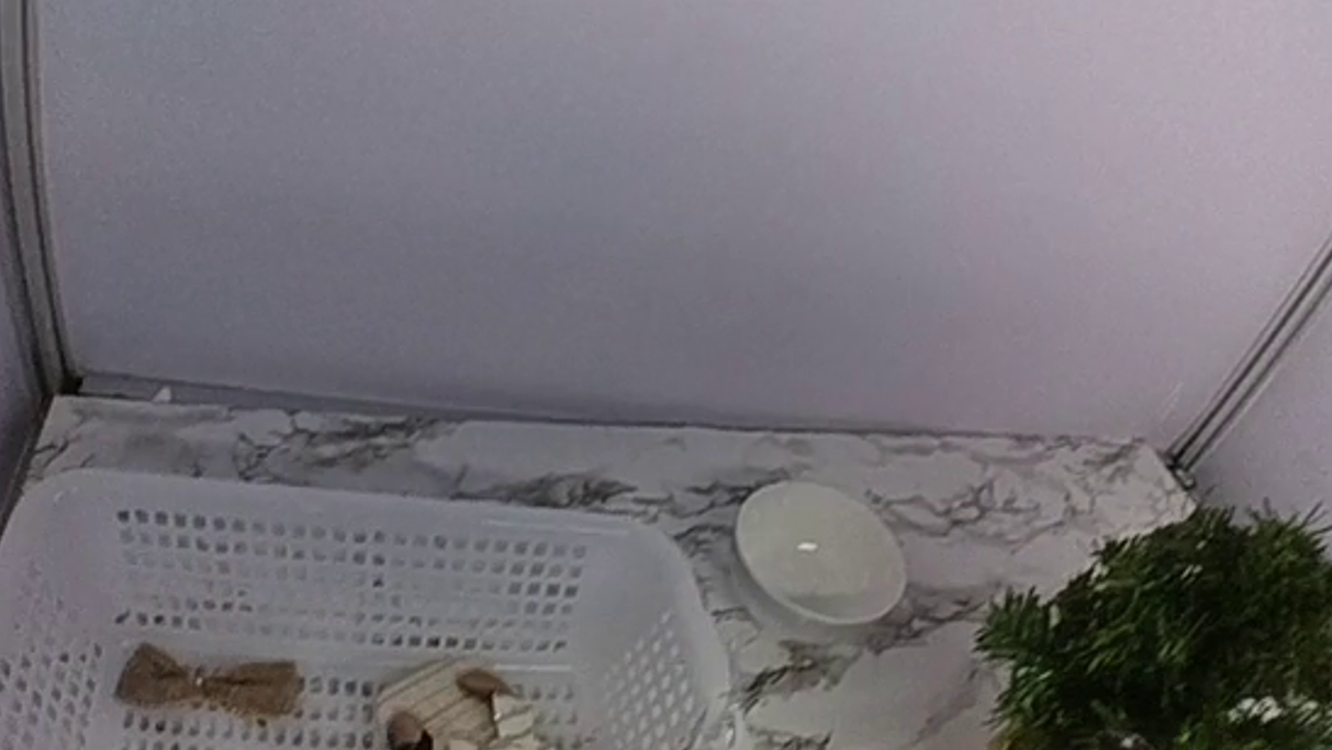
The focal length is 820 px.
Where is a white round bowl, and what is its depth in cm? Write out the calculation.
Position in the image: (819, 551)
Opposite edges: (738, 514), (899, 594)
Size in the image = √((899 − 738)² + (594 − 514)²) = 180 px
Actual size ≈ 11.9 cm
Depth = focal length × actual size ÷ size in the image = 820 × 11.9 ÷ 180 = 54.2 cm
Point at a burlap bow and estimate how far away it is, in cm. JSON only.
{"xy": [249, 690], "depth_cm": 34.6}
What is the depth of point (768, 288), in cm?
62.0
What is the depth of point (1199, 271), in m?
0.76
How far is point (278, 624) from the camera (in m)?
0.37
